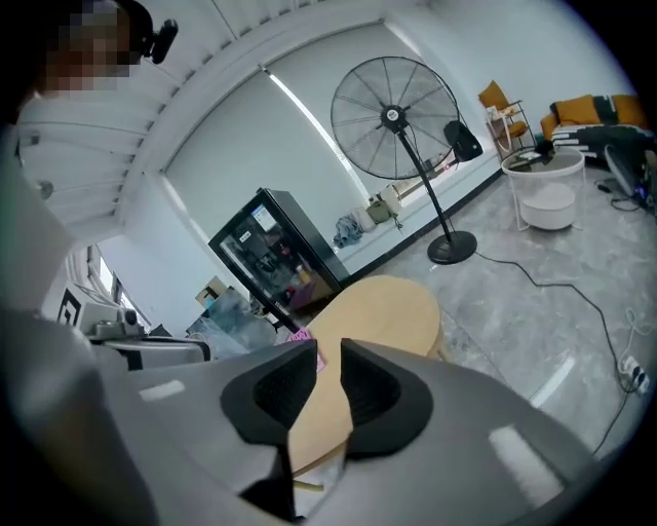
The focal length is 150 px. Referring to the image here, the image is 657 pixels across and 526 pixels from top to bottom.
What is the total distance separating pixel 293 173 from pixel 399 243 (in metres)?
1.288

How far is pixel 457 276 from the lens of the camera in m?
0.854

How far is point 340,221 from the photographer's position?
1563mm

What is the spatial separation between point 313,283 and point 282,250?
223mm

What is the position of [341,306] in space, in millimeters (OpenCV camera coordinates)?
(56, 198, 668)

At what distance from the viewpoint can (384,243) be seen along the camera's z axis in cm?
147.7

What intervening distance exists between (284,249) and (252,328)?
1.249 m

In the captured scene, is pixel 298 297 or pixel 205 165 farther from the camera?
pixel 205 165

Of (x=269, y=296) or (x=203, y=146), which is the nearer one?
(x=269, y=296)

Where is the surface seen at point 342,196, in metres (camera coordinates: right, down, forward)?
(0.139, -0.667, 1.504)

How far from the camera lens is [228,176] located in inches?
53.04

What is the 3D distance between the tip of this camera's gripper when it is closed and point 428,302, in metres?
0.432

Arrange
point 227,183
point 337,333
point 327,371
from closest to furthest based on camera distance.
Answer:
point 327,371 < point 337,333 < point 227,183

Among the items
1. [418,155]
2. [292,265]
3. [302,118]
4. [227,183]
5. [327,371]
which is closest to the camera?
[327,371]

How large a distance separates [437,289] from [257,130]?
6.928 ft

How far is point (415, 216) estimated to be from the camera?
1.377 m

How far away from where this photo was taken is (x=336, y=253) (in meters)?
1.530

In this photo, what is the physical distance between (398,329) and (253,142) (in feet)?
6.240

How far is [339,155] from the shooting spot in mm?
1352

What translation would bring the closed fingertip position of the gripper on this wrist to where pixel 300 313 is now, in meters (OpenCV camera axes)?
(-0.153, 0.239, 0.732)

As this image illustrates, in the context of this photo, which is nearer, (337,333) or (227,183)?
(337,333)

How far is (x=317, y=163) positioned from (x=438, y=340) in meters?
1.619

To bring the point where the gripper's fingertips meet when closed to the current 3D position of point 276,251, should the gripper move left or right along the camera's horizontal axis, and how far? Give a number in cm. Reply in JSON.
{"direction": "left", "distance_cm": 23.3}

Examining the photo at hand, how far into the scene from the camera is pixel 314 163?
4.499 feet

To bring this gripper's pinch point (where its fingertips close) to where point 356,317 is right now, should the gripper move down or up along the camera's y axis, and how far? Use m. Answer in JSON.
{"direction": "down", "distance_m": 0.155}

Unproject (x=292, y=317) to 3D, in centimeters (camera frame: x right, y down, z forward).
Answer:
(-20.4, 31.1, 81.9)

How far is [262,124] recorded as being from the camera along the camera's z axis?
46.52 inches
